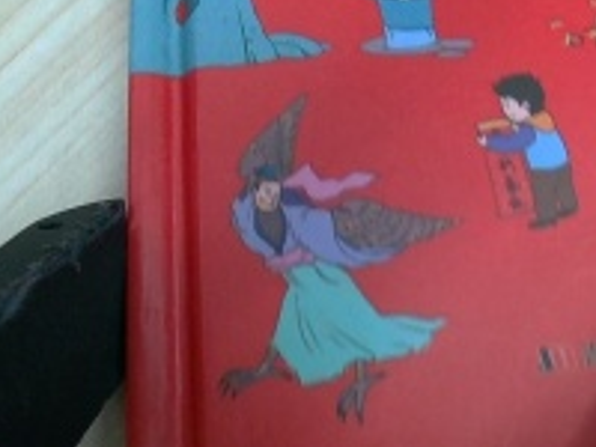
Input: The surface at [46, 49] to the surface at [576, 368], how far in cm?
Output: 10.1 cm
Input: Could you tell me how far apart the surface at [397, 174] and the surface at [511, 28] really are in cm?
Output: 3.2 cm
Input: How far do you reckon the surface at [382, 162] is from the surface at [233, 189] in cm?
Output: 2.2 cm
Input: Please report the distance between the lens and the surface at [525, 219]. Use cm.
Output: 9.0 cm
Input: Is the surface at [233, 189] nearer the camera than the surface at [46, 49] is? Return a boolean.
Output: true
